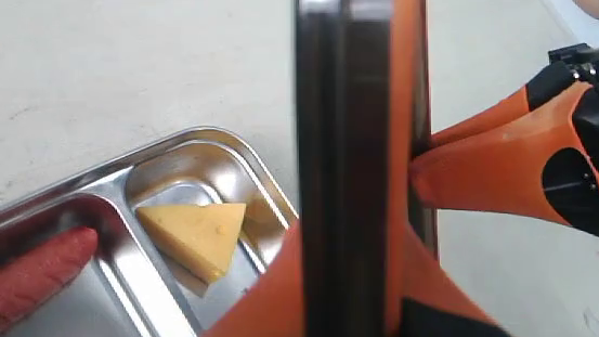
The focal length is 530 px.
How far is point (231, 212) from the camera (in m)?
0.37
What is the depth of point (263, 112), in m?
0.47
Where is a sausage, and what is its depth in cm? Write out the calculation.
Location: (35, 276)
Edge pixels: (27, 254), (55, 293)
Size in pixels = √((55 − 27)² + (293 − 254)²) = 48 px
Real size ≈ 2.7 cm
Distance = focal length × real size ÷ size in pixels = 530 × 2.7 ÷ 48 = 29.8 cm
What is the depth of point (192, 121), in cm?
42.9
